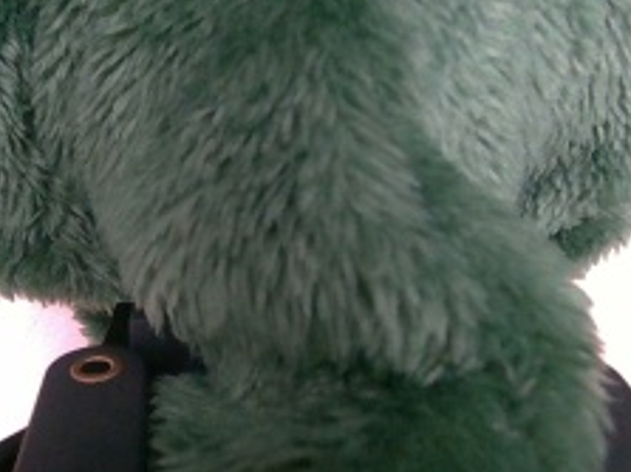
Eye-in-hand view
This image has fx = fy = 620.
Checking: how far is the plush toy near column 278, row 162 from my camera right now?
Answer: The plush toy near column 278, row 162 sits about 6.4 centimeters away.
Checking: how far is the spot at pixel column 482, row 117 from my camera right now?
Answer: The spot at pixel column 482, row 117 sits about 7.7 centimeters away.
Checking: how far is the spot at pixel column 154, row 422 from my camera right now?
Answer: The spot at pixel column 154, row 422 sits about 6.8 centimeters away.
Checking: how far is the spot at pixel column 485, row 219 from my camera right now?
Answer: The spot at pixel column 485, row 219 sits about 6.7 centimeters away.
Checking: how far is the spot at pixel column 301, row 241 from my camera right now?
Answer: The spot at pixel column 301, row 241 sits about 6.4 centimeters away.
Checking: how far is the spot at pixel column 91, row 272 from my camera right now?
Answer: The spot at pixel column 91, row 272 sits about 8.6 centimeters away.
